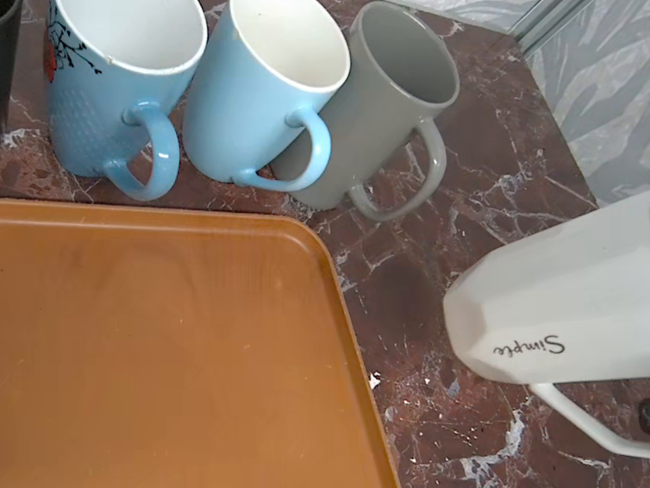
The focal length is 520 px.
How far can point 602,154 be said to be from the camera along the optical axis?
0.789 meters

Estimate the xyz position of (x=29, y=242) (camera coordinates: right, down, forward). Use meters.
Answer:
(-0.170, -0.003, 0.275)

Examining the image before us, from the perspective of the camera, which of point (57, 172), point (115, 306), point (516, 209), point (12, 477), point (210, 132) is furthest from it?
point (516, 209)

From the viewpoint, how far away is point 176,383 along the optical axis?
0.956 ft

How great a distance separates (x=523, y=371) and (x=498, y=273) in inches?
2.04

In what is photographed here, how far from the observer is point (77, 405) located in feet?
0.820

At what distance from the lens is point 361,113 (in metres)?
0.367

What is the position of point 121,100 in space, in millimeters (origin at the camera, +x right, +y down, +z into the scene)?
(-104, -68, 258)

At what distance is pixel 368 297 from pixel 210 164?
154 mm

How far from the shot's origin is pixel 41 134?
317 millimetres

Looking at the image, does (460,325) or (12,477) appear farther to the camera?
(460,325)

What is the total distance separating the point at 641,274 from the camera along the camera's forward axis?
282mm

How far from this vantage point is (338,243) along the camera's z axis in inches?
17.08

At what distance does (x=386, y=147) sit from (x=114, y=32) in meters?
0.190

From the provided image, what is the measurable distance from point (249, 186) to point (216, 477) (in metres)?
0.186

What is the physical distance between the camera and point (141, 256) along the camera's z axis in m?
0.316

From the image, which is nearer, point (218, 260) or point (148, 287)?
point (148, 287)

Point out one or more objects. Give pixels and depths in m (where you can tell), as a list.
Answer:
- grey mug [384, 100]: 0.357 m
- patterned blue mug [116, 59]
- plain blue mug [263, 75]: 0.308 m
- white mug [587, 294]: 0.294 m
